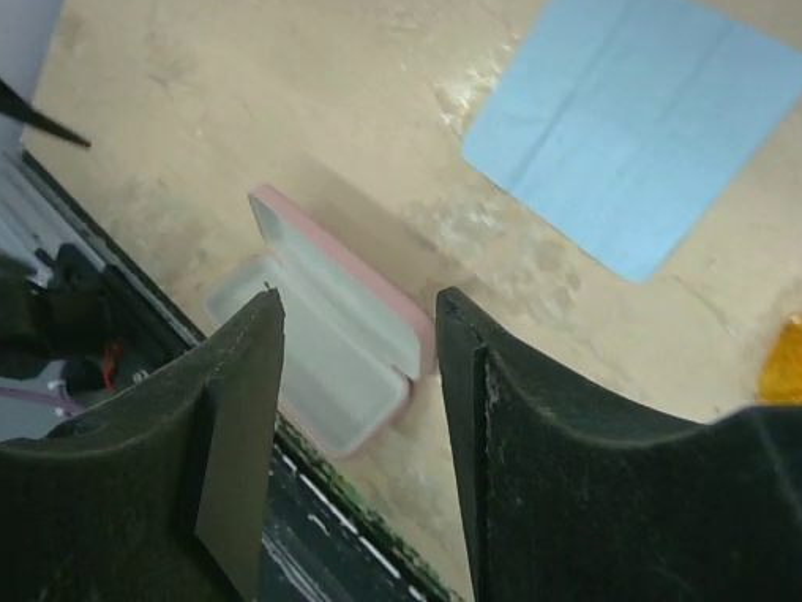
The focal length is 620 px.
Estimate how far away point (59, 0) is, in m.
0.698
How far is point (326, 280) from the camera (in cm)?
45.0
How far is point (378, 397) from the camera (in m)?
0.415
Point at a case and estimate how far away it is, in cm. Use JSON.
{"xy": [359, 342], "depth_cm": 42.9}
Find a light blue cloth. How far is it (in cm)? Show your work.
Location: (637, 100)
Endpoints: (559, 230), (702, 6)
Size in pixels = √((702 - 559)² + (230 - 6)²) = 266 px
Physical size ≈ 13.6 cm
Distance from the camera = focal length × physical size / size in pixels = 620 × 13.6 / 266 = 31.7 cm
